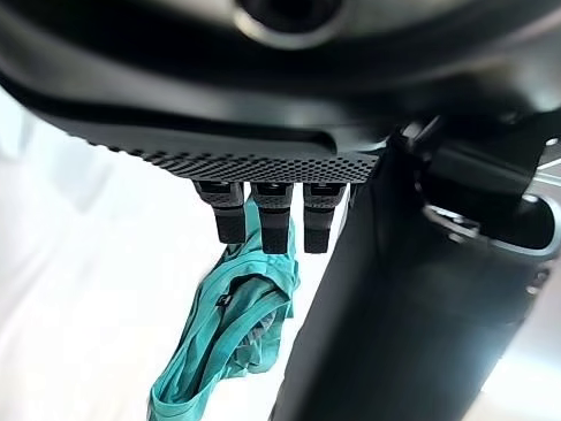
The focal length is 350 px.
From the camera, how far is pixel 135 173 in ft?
0.886

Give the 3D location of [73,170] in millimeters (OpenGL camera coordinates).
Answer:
(-129, 24, -231)

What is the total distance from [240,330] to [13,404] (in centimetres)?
20.8

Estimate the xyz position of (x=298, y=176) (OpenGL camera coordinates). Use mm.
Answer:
(5, 9, -96)

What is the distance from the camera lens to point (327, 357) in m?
0.061

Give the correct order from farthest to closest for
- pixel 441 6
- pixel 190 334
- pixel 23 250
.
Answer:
pixel 190 334 > pixel 23 250 > pixel 441 6

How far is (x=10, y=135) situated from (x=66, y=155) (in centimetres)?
2.8

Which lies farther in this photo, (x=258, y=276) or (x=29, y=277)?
(x=258, y=276)

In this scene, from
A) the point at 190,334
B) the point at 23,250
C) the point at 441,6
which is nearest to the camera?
the point at 441,6

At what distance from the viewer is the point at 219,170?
0.090 m

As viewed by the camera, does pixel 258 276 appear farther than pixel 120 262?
Yes

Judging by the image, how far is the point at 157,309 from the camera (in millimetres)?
330

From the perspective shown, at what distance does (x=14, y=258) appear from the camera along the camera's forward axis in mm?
219

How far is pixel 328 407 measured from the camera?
63 millimetres

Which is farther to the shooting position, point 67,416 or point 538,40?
point 67,416

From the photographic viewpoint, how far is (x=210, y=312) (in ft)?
1.298

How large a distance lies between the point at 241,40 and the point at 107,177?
0.230 meters

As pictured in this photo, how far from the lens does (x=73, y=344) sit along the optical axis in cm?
26.2

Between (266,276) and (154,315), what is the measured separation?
0.457 ft

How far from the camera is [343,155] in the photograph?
2.98 inches

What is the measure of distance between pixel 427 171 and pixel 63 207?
234 millimetres

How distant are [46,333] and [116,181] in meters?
0.116

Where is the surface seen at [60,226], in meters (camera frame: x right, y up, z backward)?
(-0.139, -0.011, -0.230)
